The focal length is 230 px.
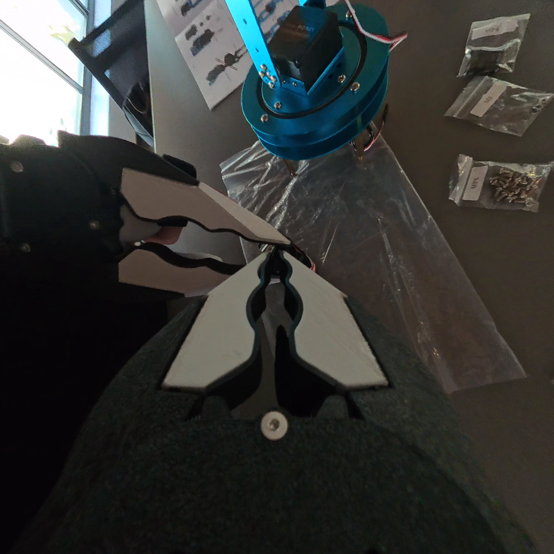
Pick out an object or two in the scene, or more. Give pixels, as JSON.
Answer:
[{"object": "clear plastic bag", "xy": [374, 239]}]

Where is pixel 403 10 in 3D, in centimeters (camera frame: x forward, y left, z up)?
(24.9, -13.6, 28.6)

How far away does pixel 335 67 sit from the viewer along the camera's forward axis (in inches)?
6.91

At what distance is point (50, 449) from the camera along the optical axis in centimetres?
19.8

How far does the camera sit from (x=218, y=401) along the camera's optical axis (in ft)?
0.195

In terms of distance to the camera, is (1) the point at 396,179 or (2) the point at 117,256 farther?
(1) the point at 396,179

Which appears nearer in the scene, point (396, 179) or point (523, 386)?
point (523, 386)

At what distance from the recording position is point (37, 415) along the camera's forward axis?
0.197 meters

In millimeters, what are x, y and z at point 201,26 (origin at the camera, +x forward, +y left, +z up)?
(382, 124, 411)

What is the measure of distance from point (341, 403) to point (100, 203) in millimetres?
152

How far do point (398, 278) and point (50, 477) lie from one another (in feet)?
1.037

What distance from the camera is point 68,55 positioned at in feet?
7.191

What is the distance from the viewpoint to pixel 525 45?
19.7 centimetres

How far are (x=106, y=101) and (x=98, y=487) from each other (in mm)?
3053

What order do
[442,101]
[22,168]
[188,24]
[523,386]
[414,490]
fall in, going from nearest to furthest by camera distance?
[414,490] → [22,168] → [523,386] → [442,101] → [188,24]

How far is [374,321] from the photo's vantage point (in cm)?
8.4

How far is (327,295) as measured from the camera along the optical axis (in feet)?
0.318

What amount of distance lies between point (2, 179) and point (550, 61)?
388 mm
